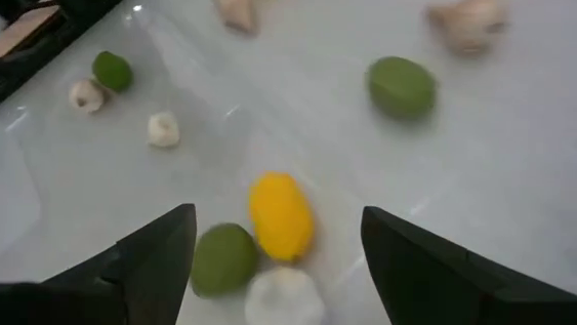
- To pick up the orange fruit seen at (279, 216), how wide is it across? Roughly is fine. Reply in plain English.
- I'd say 45 millimetres.
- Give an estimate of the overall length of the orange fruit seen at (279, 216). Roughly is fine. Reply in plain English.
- Probably 70 millimetres.
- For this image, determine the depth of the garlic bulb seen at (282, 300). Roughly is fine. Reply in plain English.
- About 211 millimetres from the camera.
